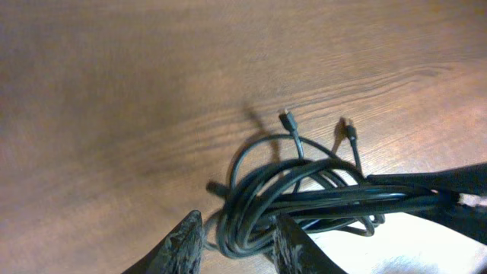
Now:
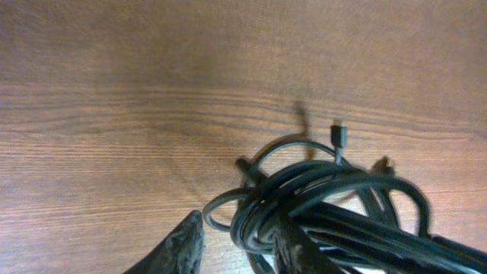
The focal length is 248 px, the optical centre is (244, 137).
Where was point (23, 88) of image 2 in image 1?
[21, 185]
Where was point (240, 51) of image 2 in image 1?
[189, 85]
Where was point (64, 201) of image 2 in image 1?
[87, 265]
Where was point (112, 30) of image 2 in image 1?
[77, 110]
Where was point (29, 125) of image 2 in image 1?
[36, 213]
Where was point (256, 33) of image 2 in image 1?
[197, 65]
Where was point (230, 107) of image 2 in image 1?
[198, 134]
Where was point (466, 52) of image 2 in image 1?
[382, 11]
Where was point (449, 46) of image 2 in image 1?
[365, 12]
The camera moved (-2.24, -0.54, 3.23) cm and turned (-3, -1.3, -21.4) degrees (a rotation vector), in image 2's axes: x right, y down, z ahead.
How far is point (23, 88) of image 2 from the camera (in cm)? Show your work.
In image 1: (21, 185)
Lens distortion: small
Corrected for the turn = (21, 185) rotated by (3, 1.3, 21.4) degrees = (31, 89)
Parallax in x = 31 - 23 = 8 px, too small to triangulate
Estimated depth ≈ 17.5 cm
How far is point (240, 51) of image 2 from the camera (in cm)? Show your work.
In image 1: (189, 85)
Lens distortion: small
Corrected for the turn = (189, 85) rotated by (3, 1.3, 21.4) degrees = (219, 56)
Parallax in x = 219 - 240 = -21 px
Pixels from centre = 219 - 244 = -25 px
Depth = (focal length × move right - pixels from centre × move ahead) / parallax = (248 × (-2.24) - (-25) × 3.23) / (-21) = (-555.52 - (-80.75)) / (-21) = -474.77 / (-21) = 22.6 cm
